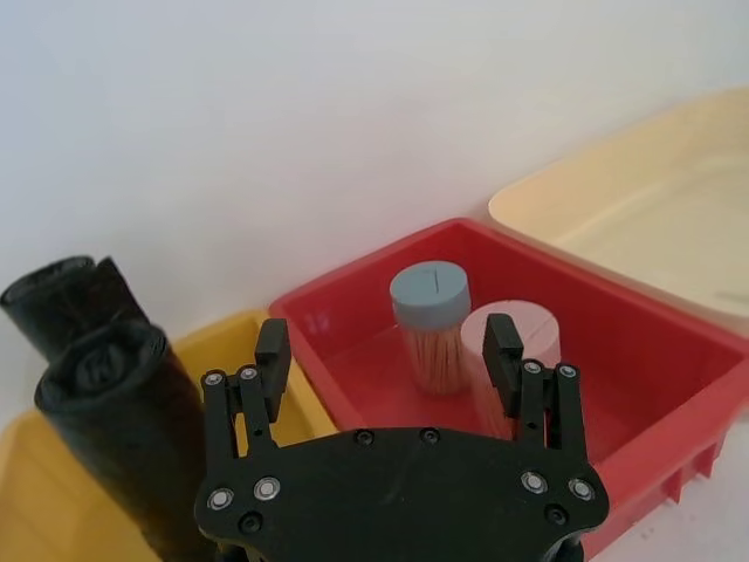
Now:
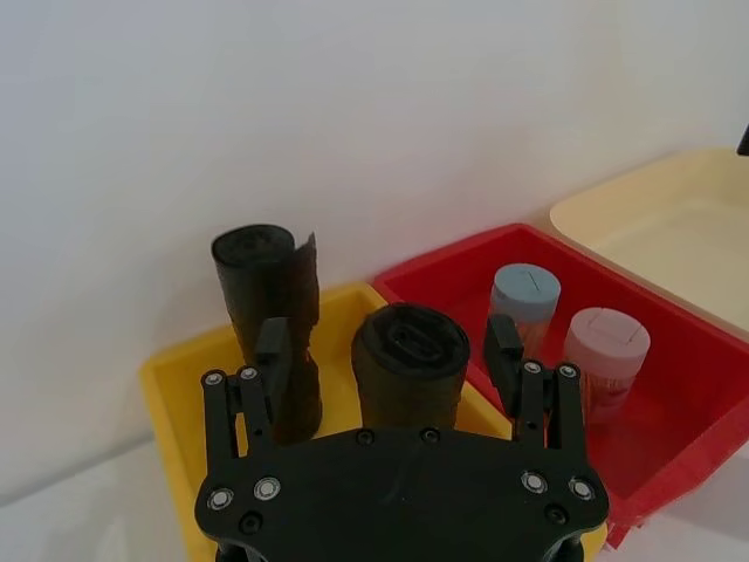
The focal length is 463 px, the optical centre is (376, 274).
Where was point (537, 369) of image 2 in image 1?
on the gripper
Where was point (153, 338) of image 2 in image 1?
[22, 391]
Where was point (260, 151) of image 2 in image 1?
[94, 182]
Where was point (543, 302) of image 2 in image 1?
[441, 303]
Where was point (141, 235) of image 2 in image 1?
out of view
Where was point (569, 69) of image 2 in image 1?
[473, 36]
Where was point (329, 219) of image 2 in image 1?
[203, 243]
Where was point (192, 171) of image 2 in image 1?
[16, 212]
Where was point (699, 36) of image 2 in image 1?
out of view
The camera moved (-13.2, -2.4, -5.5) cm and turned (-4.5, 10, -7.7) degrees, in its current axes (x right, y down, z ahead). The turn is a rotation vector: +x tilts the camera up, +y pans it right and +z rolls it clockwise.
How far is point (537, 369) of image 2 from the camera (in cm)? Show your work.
In image 1: it moves with the camera, so can't triangulate
Estimated depth ≈ 14.5 cm
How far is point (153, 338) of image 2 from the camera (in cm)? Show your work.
In image 1: (22, 391)
Lens distortion: small
With the camera's turn undone = (22, 391) rotated by (4.5, -10, 7.7) degrees = (-134, 308)
Disparity in x = -134 - 153 = -287 px
Pixels from centre = -134 - 376 = -510 px
Depth = (focal length · move right - pixels from centre · move ahead) / disparity = (463 · (-13.2) - (-510) · (-5.5)) / (-287) = (-6111.6 - 2805) / (-287) = -8916.6 / (-287) = 31.1 cm
